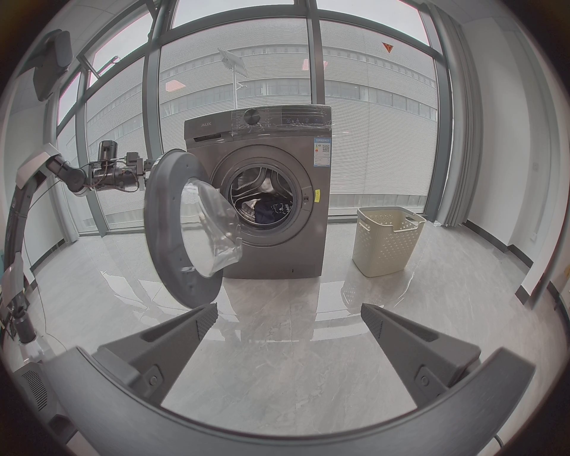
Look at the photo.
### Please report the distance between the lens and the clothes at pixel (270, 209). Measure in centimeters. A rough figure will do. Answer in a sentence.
It's about 82 cm away.

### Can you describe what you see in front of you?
A dark grey front-loading washing machine with its door open stands on a shiny pale floor in front of large windows, with a cream basket to its right and a robot arm on the left.

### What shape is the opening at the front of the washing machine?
The opening is round.

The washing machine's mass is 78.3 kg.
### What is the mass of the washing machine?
78.3 kg

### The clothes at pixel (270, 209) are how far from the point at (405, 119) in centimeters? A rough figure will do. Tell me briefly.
About 158 cm, straight-line.

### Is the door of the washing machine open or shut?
Wide open

